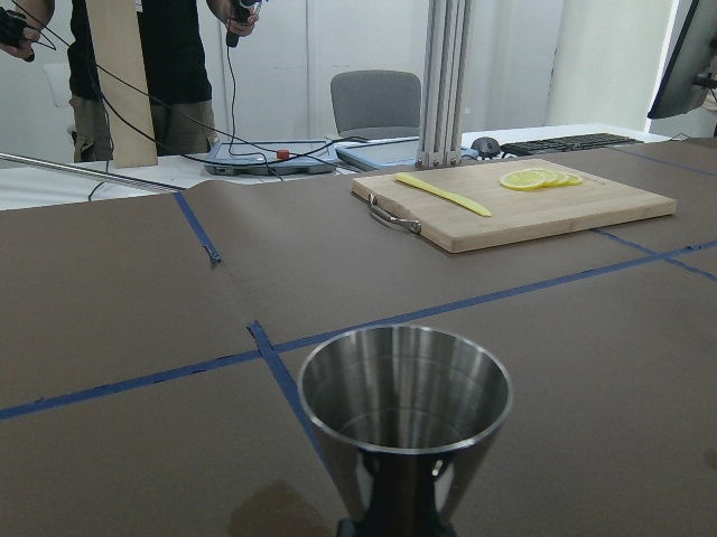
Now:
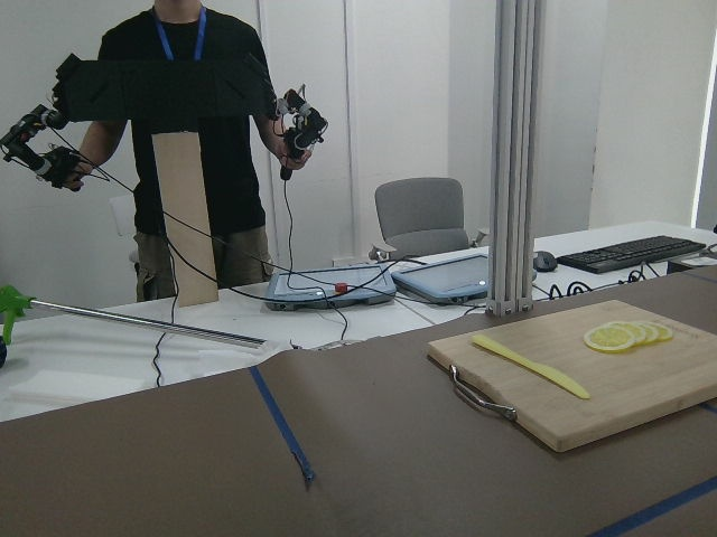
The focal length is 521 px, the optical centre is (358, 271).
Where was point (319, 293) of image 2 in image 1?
[260, 159]
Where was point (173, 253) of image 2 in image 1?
[107, 108]
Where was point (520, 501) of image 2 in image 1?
[408, 282]
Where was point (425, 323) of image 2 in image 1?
hidden
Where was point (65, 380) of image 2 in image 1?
out of view
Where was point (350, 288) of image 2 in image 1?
[291, 155]
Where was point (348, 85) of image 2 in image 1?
out of view
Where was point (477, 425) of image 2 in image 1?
[384, 235]
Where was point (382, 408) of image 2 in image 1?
[298, 223]
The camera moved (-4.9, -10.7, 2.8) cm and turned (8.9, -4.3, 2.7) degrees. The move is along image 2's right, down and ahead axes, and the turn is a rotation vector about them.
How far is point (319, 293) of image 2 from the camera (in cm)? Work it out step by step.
In image 1: (260, 159)
Lens distortion: small
With the camera's turn undone = (260, 159) rotated by (-8.9, 4.3, -2.7) degrees = (298, 246)
Shift in y = 246 - 293 = -47 px
Pixels from centre = 246 - 271 = -25 px
Depth = (focal length × move down - pixels from centre × move ahead) / shift = (521 × (-10.7) - (-25) × 2.8) / (-47) = (-5574.7 - (-70)) / (-47) = -5504.7 / (-47) = 117.1 cm
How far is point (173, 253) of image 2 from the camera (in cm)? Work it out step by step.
In image 1: (107, 108)
Lens distortion: small
With the camera's turn undone = (107, 108) rotated by (-8.9, 4.3, -2.7) degrees = (156, 207)
Shift in y = 207 - 253 = -46 px
Pixels from centre = 207 - 271 = -64 px
Depth = (focal length × move down - pixels from centre × move ahead) / shift = (521 × (-10.7) - (-64) × 2.8) / (-46) = (-5574.7 - (-179.2)) / (-46) = -5395.5 / (-46) = 117.3 cm
